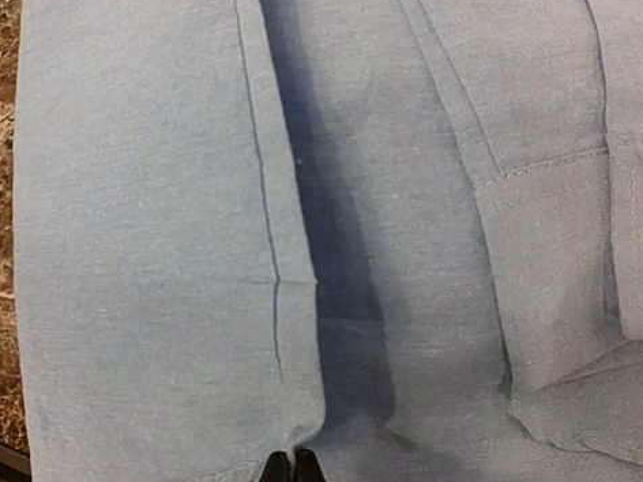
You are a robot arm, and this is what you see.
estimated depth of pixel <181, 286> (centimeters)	12.0
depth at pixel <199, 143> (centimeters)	12.1
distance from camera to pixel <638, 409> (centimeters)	10.4
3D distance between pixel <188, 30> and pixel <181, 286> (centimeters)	7.3
